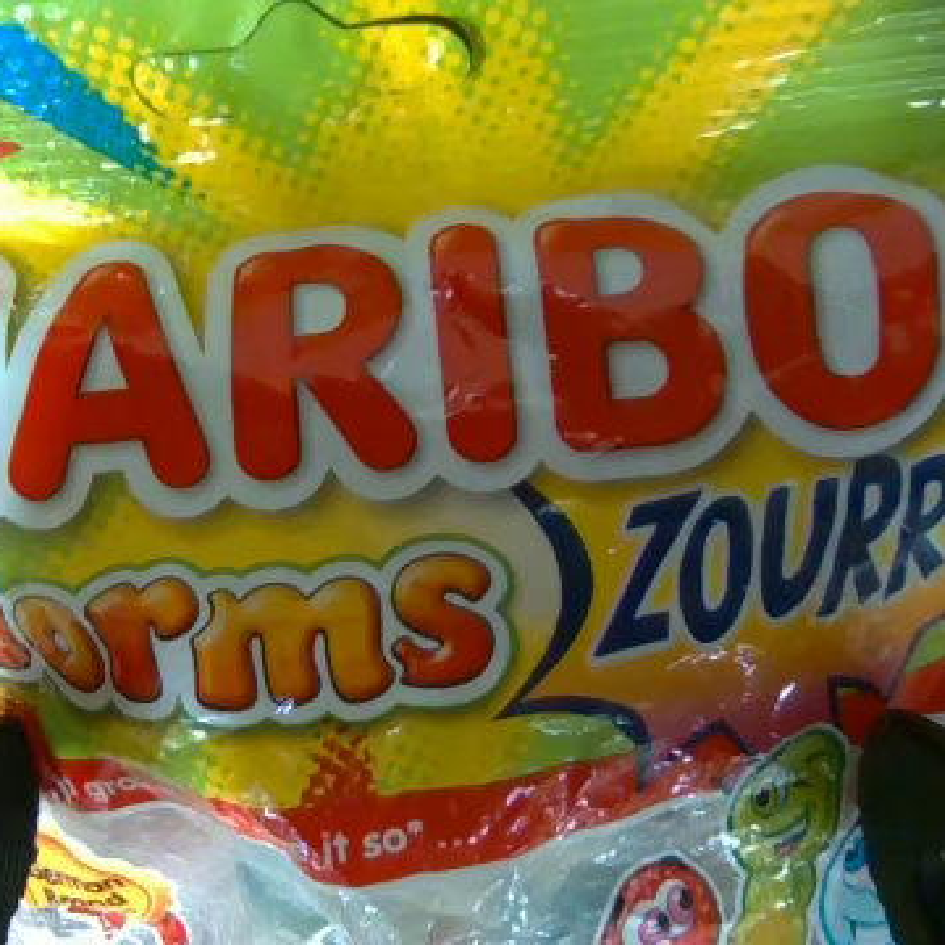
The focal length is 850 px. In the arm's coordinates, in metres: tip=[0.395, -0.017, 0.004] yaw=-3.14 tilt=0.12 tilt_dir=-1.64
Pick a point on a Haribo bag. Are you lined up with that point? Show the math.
Haribo bag: pixel (405, 371)
Where the gripper would land: (434, 781)
Offset right in the image ≈ -0.003 m
Offset up in the image ≈ 0.048 m
Image right, in the arm's axes = (cos(yaw), sin(yaw)) = (cos(-3.14), sin(-3.14)) = (-1.000, -0.002)
Image up, in the arm's axes = (-sin(yaw), cos(yaw)) = (0.002, -1.000)
Move = offset right × image right + offset up × image up = -0.003 × (-1.000, -0.002) + 0.048 × (0.002, -1.000) = (0.003, -0.048) m
Target = tip + move = (0.395, -0.017) + (0.003, -0.048) = (0.398, -0.065) m
Distance to move = √(0.003² + (-0.048)²) = 0.048 m
Lined up (within 0.02 m)? 0.048 ≥ 0.02, so no
